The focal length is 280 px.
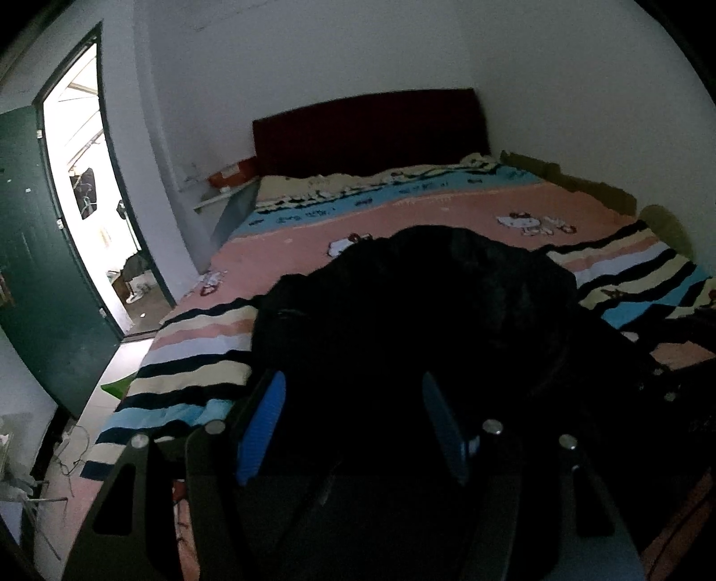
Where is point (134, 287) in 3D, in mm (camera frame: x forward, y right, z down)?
(2139, -2245, -150)

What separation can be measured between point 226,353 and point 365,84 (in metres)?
1.734

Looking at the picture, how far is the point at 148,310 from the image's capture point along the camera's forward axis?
1862 mm

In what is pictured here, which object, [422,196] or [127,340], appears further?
[127,340]

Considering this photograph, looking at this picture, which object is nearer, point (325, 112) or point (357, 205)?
point (357, 205)

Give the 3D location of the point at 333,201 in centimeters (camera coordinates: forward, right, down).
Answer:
(122.1, -9.8, -46.6)

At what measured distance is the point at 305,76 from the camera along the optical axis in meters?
1.282

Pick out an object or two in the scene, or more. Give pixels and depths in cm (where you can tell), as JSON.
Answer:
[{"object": "small shelf", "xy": [223, 196], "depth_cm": 124.4}, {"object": "bed", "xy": [425, 210], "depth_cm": 91.5}, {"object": "bright doorway", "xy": [85, 178]}, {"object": "large black garment", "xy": [425, 304]}]

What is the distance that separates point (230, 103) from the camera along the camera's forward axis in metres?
1.325

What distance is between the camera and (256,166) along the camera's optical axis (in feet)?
4.931

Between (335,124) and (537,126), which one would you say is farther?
(335,124)

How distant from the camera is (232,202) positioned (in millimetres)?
1386

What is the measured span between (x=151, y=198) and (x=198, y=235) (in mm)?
357

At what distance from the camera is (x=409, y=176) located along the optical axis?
1344mm

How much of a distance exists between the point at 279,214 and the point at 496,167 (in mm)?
1167

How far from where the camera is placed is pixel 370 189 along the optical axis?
1263mm

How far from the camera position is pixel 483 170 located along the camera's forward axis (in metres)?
1.245

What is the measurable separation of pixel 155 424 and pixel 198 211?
129.7 cm
